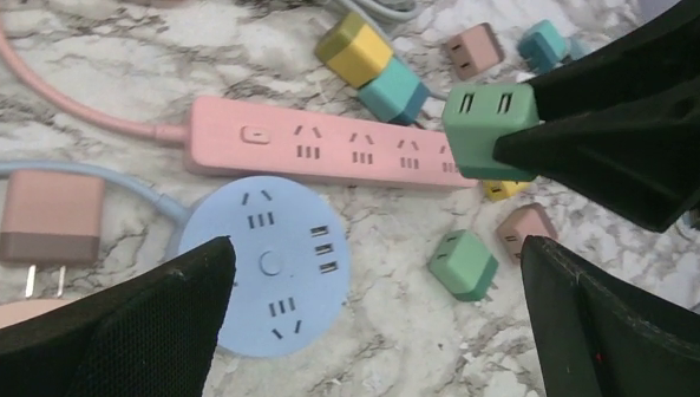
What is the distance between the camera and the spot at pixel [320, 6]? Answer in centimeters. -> The depth is 40.4 centimeters.
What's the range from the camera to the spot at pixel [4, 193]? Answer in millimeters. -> About 280 millimeters.
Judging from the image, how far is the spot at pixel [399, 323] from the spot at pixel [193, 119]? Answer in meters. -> About 0.206 meters, straight-line.
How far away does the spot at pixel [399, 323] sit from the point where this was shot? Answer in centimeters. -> That's 38.7 centimeters.
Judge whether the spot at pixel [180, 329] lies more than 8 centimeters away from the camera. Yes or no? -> Yes.
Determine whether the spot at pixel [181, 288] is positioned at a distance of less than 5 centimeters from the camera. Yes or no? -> No.
